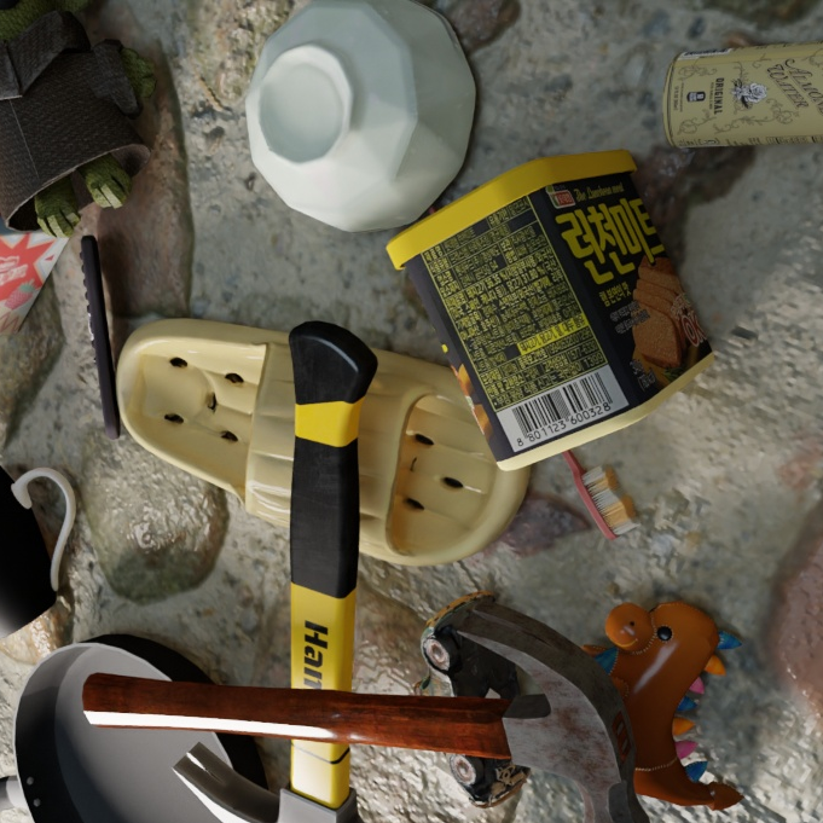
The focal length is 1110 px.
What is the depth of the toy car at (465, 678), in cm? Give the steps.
Endpoints: (444, 607), (506, 800)
Real size ≈ 10.5 cm
Size in pixels = √((506 - 444)² + (800 - 607)²) = 203 px
Depth = focal length × real size / size in pixels = 1110 × 10.5 / 203 = 57.4 cm
